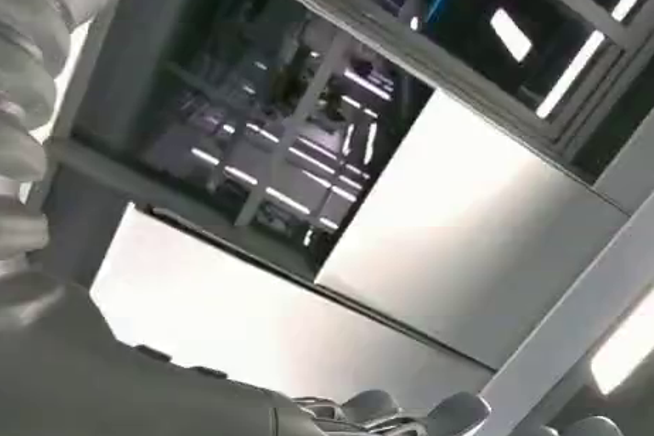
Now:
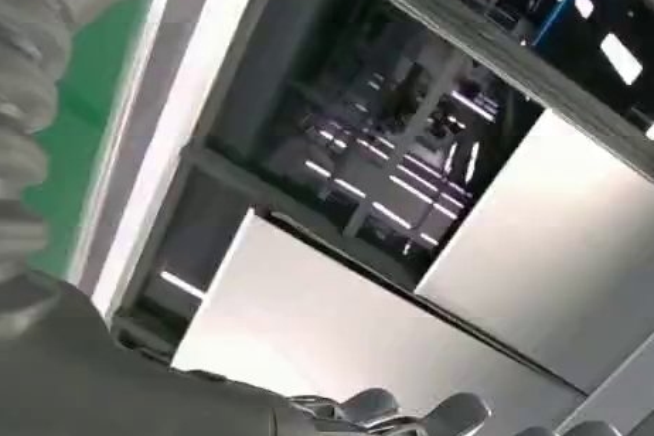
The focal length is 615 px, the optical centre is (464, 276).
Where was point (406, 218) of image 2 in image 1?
[305, 203]
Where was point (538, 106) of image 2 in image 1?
[429, 87]
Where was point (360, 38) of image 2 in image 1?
[240, 17]
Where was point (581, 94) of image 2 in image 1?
[470, 74]
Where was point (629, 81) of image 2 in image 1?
[519, 58]
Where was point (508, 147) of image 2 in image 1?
[404, 128]
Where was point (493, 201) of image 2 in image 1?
[390, 184]
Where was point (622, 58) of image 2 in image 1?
[511, 35]
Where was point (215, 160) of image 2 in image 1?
[85, 156]
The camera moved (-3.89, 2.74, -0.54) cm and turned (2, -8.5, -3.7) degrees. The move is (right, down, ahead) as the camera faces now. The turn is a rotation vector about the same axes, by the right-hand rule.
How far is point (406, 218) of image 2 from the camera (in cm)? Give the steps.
In image 1: (305, 203)
Lens distortion: small
With the camera's turn undone = (305, 203) rotated by (-2, 8.5, 3.7) degrees = (404, 219)
Shift in x = 404 - 406 = -2 px, too small to triangulate
Estimated depth: about 349.2 cm
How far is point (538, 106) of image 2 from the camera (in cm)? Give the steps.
In image 1: (429, 87)
Lens distortion: small
With the camera's turn undone = (429, 87) rotated by (-2, 8.5, 3.7) degrees = (532, 111)
Shift in x = 532 - 538 = -6 px, too small to triangulate
Estimated depth: about 323.1 cm
